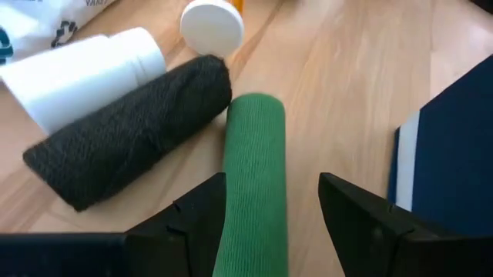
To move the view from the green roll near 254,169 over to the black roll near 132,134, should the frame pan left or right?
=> Left.
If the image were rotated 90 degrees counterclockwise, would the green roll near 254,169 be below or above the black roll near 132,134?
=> Above.
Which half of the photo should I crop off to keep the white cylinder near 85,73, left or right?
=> Right.
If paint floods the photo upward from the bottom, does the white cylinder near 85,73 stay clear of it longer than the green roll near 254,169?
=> Yes.
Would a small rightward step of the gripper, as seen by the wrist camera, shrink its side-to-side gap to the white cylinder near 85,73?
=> No.
